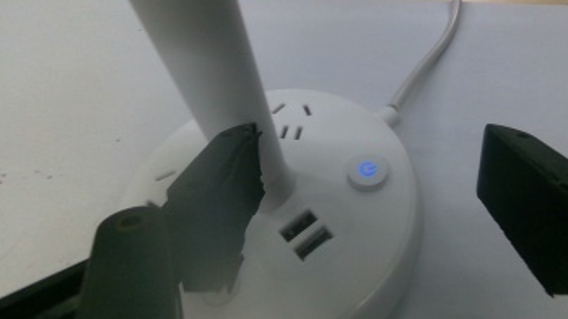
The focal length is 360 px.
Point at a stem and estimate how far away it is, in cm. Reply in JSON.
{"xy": [181, 28], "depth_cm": 7.8}
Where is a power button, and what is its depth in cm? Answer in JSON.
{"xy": [365, 170], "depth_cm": 13.1}
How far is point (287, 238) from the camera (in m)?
0.118
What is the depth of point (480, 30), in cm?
24.3
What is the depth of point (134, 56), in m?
0.263
